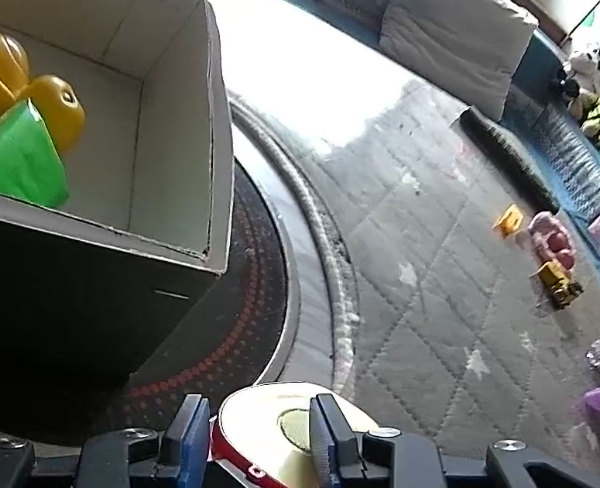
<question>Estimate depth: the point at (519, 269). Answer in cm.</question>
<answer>48.4cm</answer>
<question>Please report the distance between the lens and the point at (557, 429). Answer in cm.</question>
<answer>36.1cm</answer>
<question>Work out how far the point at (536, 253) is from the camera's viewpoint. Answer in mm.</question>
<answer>538mm</answer>
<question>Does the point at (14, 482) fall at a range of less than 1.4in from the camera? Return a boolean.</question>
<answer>False</answer>
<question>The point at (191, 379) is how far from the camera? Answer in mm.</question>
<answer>221mm</answer>
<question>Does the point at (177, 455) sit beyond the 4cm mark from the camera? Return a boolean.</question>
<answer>True</answer>
